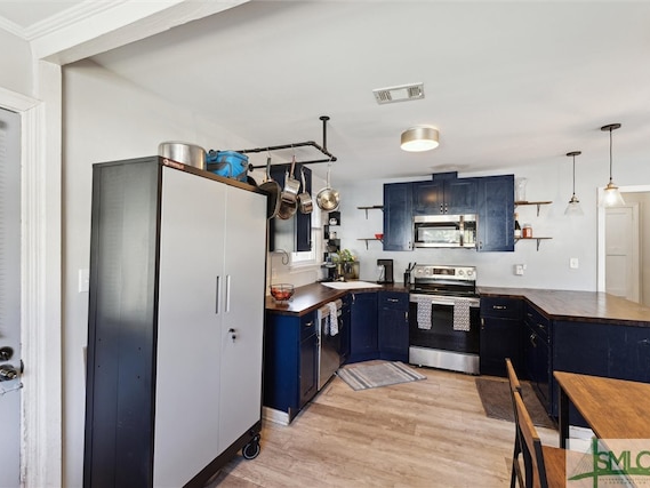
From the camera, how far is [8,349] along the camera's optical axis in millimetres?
1465

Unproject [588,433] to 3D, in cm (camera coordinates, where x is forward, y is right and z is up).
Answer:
(258, 202, -146)

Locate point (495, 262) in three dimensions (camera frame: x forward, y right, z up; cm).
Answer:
(422, 214, -23)

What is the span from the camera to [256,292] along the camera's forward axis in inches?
90.5

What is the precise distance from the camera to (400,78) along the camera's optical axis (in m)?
1.93

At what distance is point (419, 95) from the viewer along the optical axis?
83.5 inches

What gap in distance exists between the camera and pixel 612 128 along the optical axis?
8.68 ft

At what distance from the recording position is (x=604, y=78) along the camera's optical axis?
6.27ft

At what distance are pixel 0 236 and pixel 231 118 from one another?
163 centimetres

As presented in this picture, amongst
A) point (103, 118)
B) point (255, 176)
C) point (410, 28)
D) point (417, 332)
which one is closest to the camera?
point (410, 28)

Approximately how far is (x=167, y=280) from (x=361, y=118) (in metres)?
1.80

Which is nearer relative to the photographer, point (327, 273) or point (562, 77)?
point (562, 77)

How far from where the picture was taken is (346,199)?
499 cm

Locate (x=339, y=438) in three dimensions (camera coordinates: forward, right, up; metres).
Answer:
(2.48, 0.11, -1.46)

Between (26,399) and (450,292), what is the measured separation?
3.69m

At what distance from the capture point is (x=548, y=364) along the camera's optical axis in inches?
106

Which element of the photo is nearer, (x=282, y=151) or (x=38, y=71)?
(x=38, y=71)

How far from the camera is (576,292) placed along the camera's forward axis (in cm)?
384

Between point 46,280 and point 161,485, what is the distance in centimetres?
112

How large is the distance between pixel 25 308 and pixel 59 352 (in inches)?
10.5

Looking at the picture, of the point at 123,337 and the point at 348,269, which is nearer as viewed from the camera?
the point at 123,337

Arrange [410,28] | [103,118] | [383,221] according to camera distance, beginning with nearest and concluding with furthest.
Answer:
1. [410,28]
2. [103,118]
3. [383,221]

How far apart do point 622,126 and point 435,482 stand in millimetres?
2962
